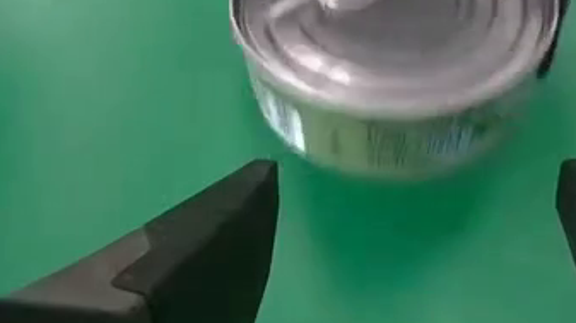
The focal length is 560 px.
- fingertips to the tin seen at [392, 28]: 1.7 inches.
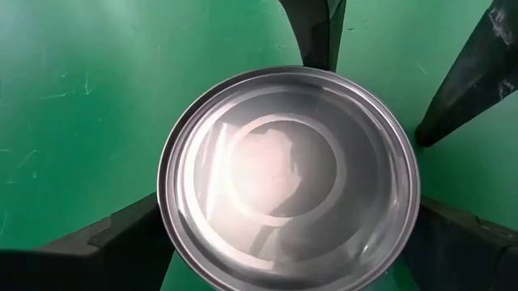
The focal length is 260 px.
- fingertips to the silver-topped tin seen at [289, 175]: 0.9 inches.
